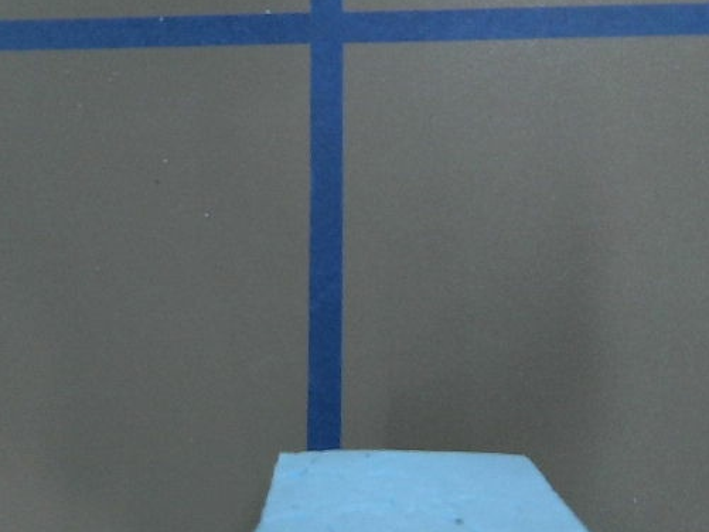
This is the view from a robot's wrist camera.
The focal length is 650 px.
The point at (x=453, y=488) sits 134 millimetres from the camera.
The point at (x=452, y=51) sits 198 millimetres from the camera.
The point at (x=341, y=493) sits 131 millimetres from the camera.
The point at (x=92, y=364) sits 195 millimetres from the camera.
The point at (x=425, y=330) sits 192 millimetres from the camera.
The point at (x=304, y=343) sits 193 millimetres from the camera.
